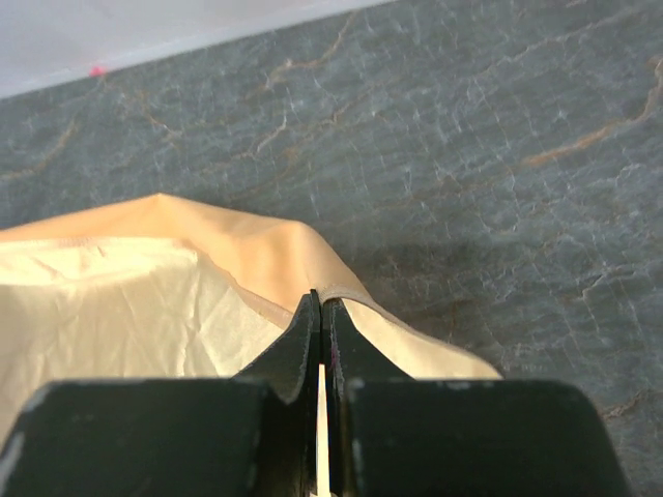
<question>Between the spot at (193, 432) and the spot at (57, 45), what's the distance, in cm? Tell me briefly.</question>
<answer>approx 56.3 cm</answer>
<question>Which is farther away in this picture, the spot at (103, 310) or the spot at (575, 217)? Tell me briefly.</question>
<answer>The spot at (103, 310) is farther.</answer>
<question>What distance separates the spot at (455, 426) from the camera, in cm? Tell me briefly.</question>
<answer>Depth: 3.2 cm.</answer>
